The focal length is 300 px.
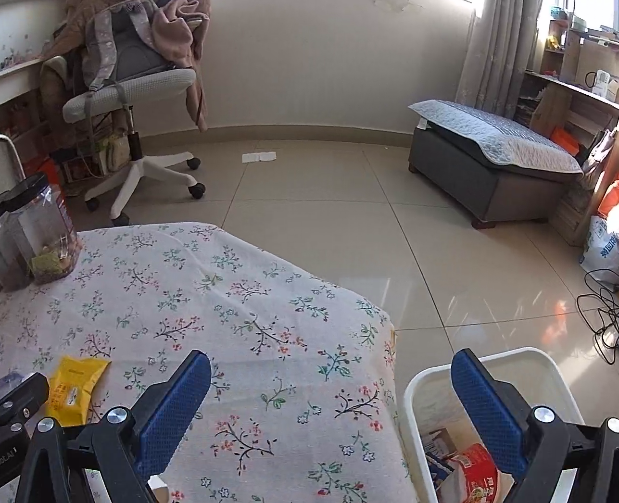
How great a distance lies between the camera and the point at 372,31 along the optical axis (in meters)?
1.279

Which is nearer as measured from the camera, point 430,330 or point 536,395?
point 536,395

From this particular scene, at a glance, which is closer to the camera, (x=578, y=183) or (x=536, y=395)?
(x=536, y=395)

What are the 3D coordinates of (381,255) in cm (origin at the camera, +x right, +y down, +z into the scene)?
(20.9, 0.9, 84.7)

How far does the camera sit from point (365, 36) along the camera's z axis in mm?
1299

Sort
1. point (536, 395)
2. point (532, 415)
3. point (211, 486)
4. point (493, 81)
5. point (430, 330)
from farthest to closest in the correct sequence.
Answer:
1. point (493, 81)
2. point (430, 330)
3. point (536, 395)
4. point (211, 486)
5. point (532, 415)

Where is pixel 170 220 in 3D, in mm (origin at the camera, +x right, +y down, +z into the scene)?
(-496, -117, 974)

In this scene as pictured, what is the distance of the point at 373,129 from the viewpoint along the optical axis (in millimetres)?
1652

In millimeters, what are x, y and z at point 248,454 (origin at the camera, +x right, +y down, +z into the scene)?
(-54, 164, 198)

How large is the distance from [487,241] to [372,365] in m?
0.885

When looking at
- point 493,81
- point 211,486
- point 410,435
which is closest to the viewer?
point 211,486

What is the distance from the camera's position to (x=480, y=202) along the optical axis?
943 mm

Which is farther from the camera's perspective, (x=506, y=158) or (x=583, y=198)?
(x=583, y=198)

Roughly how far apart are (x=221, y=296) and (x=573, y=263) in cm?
127.1

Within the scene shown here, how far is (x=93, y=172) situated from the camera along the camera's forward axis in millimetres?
1336

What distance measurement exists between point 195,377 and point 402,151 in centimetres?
173.8

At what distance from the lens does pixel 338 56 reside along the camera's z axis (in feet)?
4.523

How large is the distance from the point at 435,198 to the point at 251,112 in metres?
1.136

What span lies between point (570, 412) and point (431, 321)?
1.462 ft

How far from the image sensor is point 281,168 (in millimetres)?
1321

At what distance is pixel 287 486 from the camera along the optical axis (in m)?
0.177

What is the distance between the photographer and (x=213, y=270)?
39.6cm

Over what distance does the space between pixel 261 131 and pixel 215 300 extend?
150.4 cm
